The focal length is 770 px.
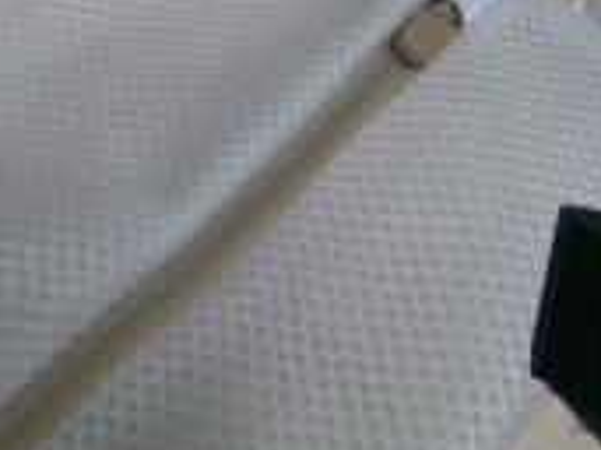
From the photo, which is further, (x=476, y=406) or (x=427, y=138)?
(x=427, y=138)

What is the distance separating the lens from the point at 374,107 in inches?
7.70

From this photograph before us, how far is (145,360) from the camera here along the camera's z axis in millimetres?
158

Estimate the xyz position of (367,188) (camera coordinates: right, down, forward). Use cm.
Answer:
(1.4, -0.9, 18.6)

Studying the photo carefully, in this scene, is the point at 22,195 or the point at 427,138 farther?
the point at 427,138

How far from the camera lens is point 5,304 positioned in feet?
0.51

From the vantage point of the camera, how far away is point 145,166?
175mm

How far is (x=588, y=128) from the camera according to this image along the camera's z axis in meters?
0.21

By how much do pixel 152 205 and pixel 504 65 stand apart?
0.330ft

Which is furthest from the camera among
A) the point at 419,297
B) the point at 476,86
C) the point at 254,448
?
the point at 476,86

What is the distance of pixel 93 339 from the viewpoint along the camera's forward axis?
15.7cm

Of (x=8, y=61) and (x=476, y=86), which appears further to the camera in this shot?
(x=476, y=86)

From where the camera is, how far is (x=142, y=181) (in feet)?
0.57

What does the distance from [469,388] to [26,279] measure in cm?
9.7

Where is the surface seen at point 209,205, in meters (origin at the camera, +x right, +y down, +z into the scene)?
(-0.021, -0.004, 0.176)

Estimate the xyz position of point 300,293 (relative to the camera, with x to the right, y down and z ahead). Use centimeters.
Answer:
(-0.1, 1.5, 17.2)

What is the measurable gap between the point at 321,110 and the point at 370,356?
0.197 feet

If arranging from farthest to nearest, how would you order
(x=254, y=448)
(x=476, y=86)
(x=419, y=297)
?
(x=476, y=86) → (x=419, y=297) → (x=254, y=448)

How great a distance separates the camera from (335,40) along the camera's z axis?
0.20 metres

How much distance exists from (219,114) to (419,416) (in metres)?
0.08

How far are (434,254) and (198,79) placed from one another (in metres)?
0.07

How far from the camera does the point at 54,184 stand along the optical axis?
168 millimetres
